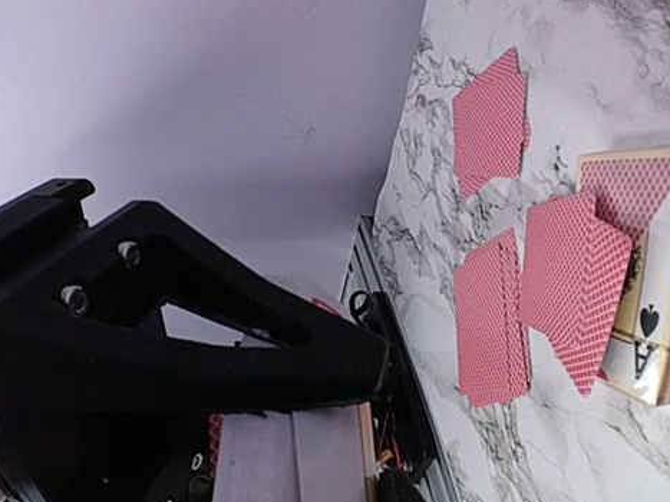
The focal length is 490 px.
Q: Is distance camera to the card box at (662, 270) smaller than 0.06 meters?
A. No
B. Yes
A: A. No
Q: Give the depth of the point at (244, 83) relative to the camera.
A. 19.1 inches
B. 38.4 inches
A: A. 19.1 inches
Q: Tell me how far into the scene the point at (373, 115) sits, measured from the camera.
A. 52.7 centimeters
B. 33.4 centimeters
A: A. 52.7 centimeters
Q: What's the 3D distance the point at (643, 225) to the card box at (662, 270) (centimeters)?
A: 1.9 centimeters
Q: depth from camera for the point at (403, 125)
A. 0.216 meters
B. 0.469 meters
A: B. 0.469 meters
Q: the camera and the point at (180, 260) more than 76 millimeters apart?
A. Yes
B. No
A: A. Yes
